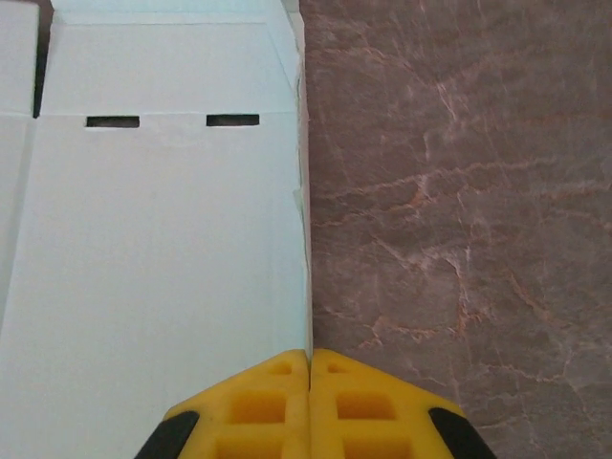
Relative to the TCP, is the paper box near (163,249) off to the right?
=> No
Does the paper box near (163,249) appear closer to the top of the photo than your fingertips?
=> Yes
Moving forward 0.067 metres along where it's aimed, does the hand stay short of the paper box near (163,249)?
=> No
